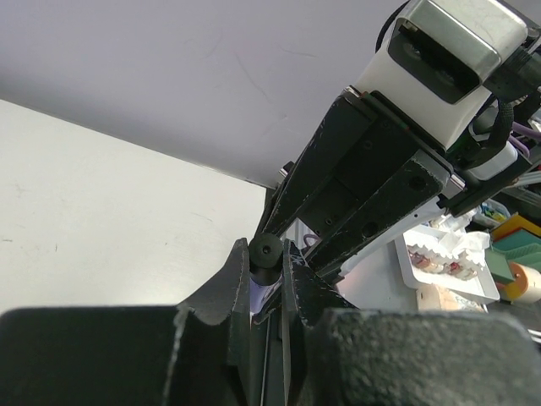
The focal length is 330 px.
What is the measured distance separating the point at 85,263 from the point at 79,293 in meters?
0.051

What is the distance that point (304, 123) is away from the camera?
0.717 meters

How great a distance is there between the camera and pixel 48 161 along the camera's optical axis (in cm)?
62.2

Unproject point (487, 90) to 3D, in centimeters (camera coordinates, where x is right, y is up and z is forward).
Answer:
(9.1, 5.0, 13.9)

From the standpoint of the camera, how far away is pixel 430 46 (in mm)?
133

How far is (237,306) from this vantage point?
0.078 meters

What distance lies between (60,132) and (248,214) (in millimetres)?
422

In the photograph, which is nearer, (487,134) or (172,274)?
(487,134)

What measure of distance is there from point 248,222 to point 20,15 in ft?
1.852

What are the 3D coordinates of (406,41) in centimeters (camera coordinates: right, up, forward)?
(5.9, 7.3, 14.5)

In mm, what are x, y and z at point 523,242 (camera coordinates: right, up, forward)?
(1608, -218, 2099)

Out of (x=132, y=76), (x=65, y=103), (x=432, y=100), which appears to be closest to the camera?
(x=432, y=100)

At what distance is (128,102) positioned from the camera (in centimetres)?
70.6

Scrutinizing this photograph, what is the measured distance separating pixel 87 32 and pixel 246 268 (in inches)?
27.08

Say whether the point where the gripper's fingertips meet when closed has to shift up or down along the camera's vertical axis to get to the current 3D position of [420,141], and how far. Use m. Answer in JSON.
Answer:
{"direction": "up", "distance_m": 0.051}

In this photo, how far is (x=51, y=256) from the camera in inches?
20.76

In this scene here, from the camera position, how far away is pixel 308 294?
0.282 ft

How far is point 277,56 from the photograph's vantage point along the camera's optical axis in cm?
60.9

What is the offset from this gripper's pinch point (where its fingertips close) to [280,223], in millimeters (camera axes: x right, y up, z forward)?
(6, 9, 36)

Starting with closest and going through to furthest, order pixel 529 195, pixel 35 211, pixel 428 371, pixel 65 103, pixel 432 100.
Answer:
pixel 428 371 → pixel 432 100 → pixel 35 211 → pixel 65 103 → pixel 529 195

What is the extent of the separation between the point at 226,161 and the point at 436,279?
23.18 inches

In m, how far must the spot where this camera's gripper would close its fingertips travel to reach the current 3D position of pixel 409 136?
0.090

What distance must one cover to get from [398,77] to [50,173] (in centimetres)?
65.1

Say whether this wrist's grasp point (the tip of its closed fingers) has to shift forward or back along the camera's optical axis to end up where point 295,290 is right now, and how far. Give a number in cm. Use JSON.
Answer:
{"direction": "back", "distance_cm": 6.0}

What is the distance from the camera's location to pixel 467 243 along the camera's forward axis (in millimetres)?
852

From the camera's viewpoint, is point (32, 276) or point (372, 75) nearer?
point (372, 75)
